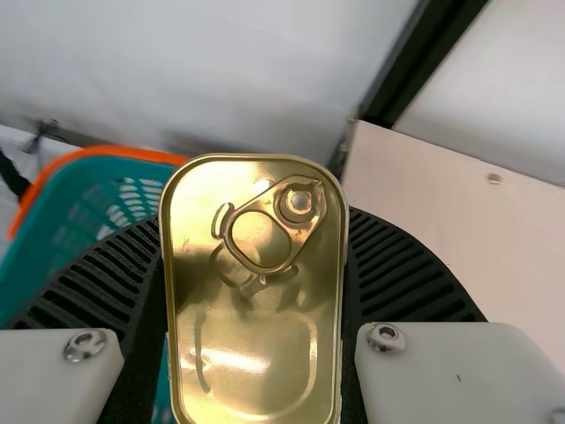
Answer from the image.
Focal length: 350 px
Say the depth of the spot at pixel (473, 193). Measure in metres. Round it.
0.38 meters
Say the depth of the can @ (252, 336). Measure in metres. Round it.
0.11 meters
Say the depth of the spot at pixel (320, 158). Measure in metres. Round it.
0.58 meters
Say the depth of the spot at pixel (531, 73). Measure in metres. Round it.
0.34 meters
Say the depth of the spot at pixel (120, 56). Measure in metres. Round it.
0.48 meters
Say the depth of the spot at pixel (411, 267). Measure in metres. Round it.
0.09 meters
